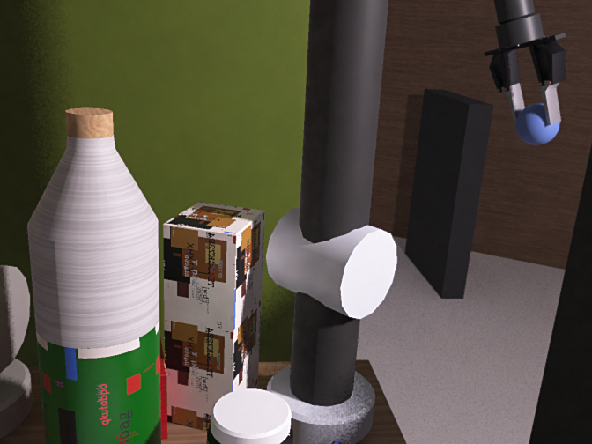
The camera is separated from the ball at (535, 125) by 81.1cm.
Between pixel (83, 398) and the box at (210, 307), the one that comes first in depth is pixel (83, 398).
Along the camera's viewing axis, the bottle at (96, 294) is 41.0cm out.
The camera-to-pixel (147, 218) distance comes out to 43.0cm.
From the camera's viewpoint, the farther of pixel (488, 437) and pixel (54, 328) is pixel (488, 437).
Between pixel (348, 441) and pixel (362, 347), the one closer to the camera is pixel (348, 441).
